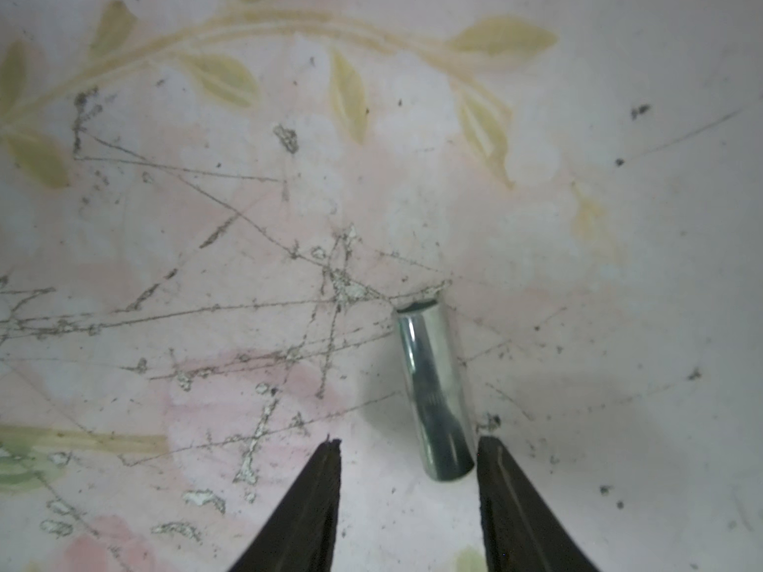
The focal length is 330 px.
<question>Robot, how far are your fingertips from the small shiny metal socket at (431,389)?</question>
<answer>1.9 centimeters</answer>
